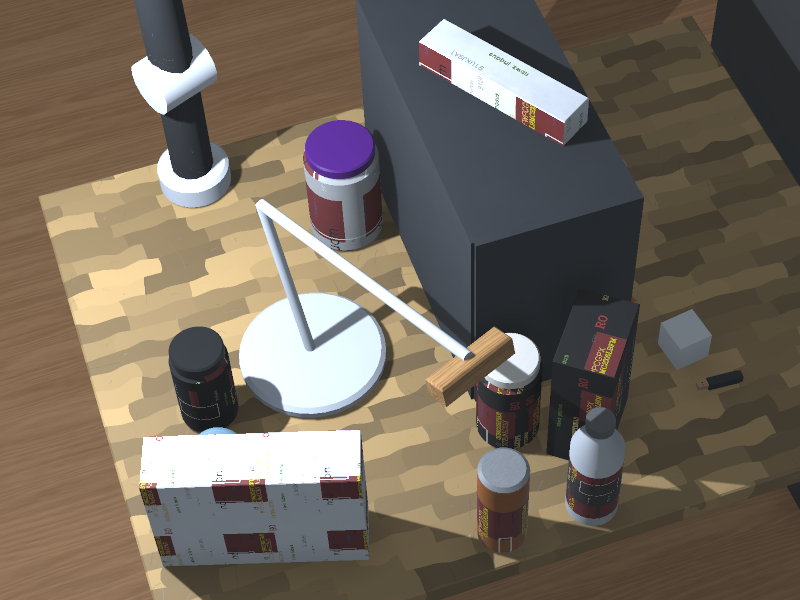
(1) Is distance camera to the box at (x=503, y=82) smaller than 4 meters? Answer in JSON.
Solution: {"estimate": true}
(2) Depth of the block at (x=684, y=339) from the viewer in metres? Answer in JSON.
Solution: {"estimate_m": 1.93}
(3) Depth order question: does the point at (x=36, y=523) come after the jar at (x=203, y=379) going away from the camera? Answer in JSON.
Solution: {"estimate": true}
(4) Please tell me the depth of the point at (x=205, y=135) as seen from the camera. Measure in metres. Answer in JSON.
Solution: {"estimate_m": 2.06}
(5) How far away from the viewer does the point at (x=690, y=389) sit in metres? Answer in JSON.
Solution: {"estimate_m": 1.94}
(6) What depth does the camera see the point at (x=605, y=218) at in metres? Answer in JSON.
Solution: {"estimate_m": 1.74}
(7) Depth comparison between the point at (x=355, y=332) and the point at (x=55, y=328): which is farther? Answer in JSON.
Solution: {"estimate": "point at (x=55, y=328)"}
